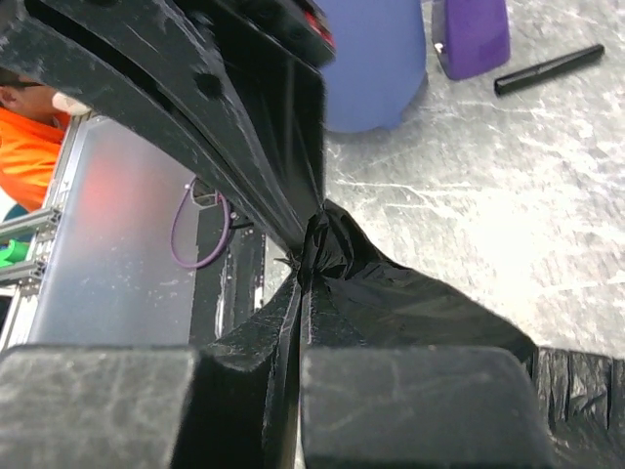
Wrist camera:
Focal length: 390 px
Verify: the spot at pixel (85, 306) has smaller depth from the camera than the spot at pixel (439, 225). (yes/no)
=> no
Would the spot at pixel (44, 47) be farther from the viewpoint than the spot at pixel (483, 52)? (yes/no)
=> no
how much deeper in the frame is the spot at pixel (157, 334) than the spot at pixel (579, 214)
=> approximately 16.2 centimetres
